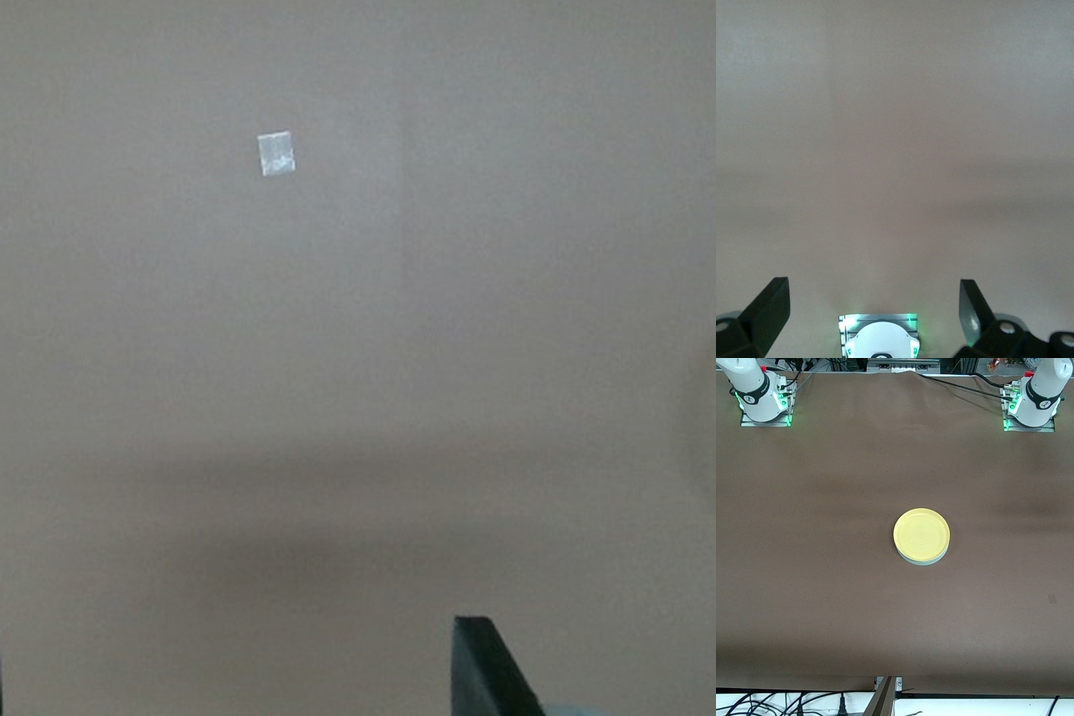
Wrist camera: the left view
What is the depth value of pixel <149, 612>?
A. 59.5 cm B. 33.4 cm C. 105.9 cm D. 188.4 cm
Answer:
A
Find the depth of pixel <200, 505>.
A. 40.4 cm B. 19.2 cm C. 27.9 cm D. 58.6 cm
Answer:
D
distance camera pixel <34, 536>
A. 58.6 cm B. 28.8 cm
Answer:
A
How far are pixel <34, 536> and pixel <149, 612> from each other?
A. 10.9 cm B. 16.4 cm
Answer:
A
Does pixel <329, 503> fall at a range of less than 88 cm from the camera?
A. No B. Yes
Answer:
B
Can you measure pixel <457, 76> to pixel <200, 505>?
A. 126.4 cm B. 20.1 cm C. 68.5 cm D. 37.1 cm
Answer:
D
